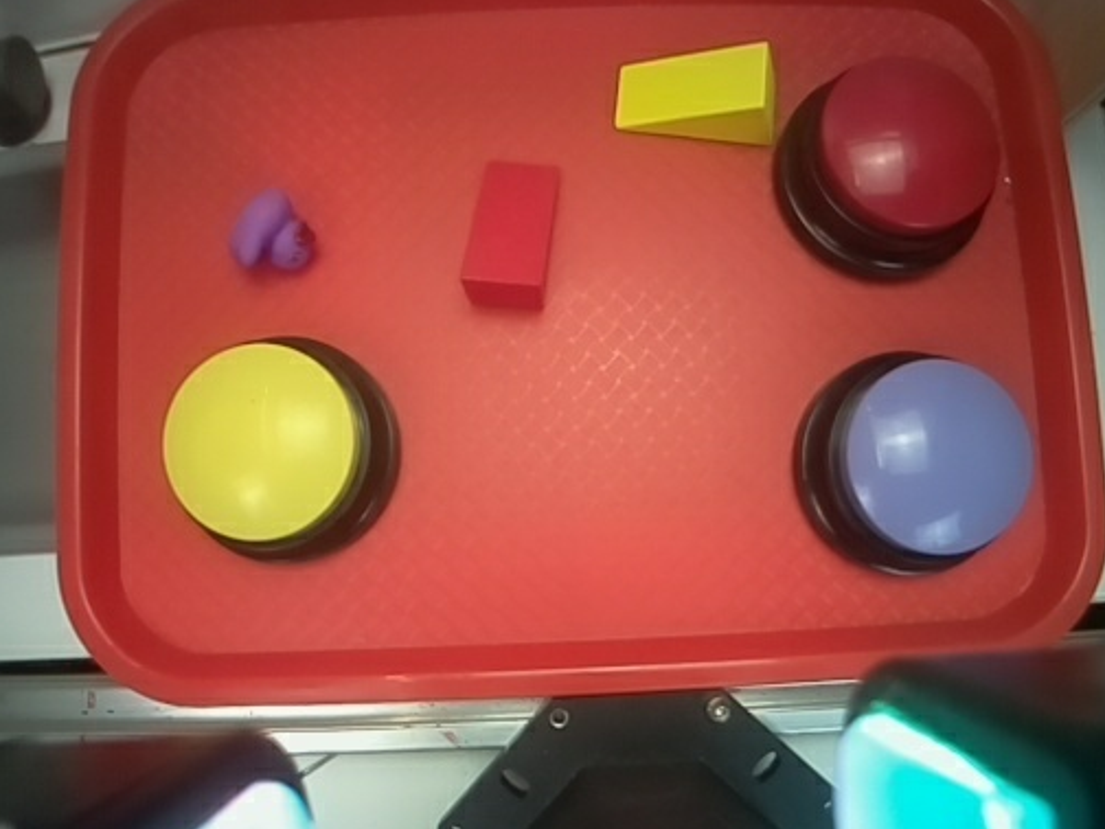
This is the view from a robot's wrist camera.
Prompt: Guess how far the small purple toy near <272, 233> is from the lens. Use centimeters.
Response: 27.9 centimeters

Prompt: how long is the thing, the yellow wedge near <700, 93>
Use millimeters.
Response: 65 millimeters

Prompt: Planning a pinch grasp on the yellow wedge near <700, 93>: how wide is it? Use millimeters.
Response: 32 millimeters

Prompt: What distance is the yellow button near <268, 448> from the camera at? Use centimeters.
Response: 26.4 centimeters

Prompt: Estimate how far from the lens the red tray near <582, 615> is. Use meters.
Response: 0.292 meters

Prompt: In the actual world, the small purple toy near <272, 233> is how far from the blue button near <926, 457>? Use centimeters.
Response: 26.4 centimeters

